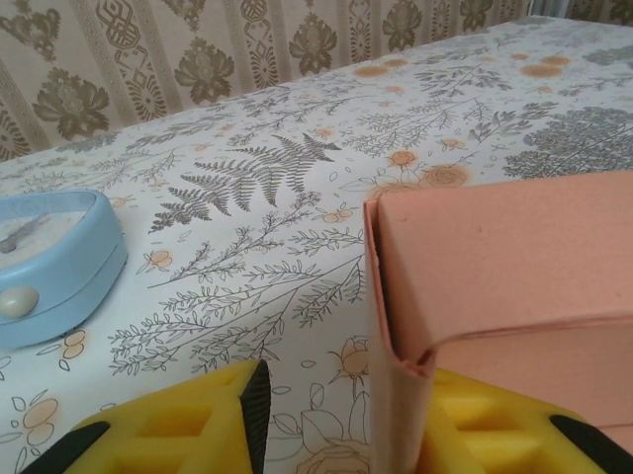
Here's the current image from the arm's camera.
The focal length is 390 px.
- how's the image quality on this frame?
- It's a bit soft and grainy with muted light, but the main objects are still clear.
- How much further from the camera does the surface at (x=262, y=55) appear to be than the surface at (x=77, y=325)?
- About 279 millimetres
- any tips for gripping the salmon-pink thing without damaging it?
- Grip the thin wall gently, don't crush it.
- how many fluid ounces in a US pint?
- 16 US fluid ounces
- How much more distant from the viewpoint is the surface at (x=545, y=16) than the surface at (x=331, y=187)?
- About 356 millimetres
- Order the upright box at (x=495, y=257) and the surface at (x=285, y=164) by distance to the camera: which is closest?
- The upright box at (x=495, y=257)
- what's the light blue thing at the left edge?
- It looks like a small clock with a light blue case, partly cut off by the frame.
